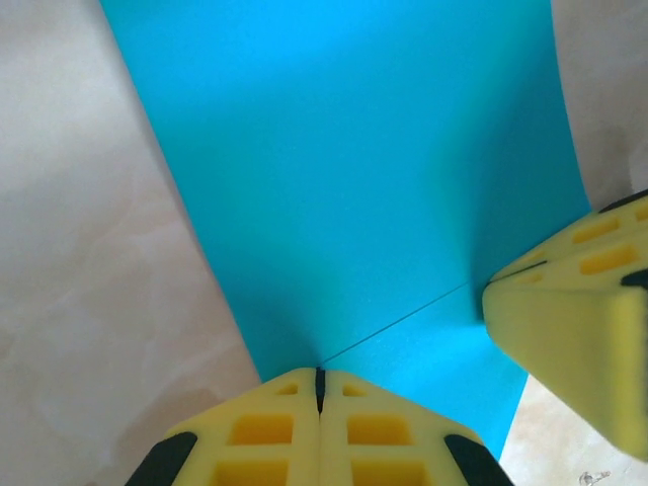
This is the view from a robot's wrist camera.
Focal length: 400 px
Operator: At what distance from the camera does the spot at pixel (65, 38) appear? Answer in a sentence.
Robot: Looking through the camera, the spot at pixel (65, 38) is about 73 mm away.
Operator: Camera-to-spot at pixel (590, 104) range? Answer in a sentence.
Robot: Judging by eye, the spot at pixel (590, 104) is 107 mm from the camera.
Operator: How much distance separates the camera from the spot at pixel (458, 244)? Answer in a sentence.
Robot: The depth at the spot at pixel (458, 244) is 101 mm.
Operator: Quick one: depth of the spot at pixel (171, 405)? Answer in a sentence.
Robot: From the viewpoint of this photo, the spot at pixel (171, 405) is 87 mm away.
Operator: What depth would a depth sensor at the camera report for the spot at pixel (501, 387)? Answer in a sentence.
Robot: The camera sees the spot at pixel (501, 387) at a depth of 111 mm.
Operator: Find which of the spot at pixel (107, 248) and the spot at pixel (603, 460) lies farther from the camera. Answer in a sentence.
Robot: For the spot at pixel (107, 248) versus the spot at pixel (603, 460), the deeper object is the spot at pixel (603, 460).
